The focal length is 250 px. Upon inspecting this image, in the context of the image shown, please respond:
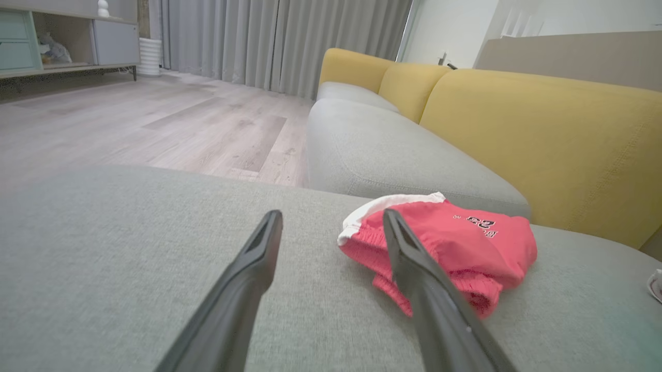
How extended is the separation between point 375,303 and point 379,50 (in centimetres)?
366.5

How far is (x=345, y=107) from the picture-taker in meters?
1.175

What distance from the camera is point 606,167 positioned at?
1.847 ft

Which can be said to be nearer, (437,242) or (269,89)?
(437,242)

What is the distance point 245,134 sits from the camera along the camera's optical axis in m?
1.645

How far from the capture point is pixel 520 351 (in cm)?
19.1

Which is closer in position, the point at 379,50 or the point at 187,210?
the point at 187,210

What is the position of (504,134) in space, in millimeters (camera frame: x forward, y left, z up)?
(873, -610, 222)

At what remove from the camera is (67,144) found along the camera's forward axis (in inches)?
41.38

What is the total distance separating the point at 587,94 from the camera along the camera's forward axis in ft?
2.111

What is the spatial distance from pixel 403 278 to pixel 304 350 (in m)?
0.114

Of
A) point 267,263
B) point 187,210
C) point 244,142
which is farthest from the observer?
point 244,142

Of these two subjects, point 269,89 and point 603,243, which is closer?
point 603,243

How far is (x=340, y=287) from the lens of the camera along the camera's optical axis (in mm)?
214

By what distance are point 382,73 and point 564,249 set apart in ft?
8.362

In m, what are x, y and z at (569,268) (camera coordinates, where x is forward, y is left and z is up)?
(0.314, -0.308, -0.092)

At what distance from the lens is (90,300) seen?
0.534ft

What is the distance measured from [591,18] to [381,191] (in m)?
1.566

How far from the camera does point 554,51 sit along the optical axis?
1.070 meters

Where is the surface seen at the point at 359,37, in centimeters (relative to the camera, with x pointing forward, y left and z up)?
(314.8, -35.7, 201.5)

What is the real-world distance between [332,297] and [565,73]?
1.391 meters

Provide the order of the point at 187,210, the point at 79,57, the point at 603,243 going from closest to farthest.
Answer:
the point at 187,210 < the point at 603,243 < the point at 79,57

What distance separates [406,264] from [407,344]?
0.435 feet
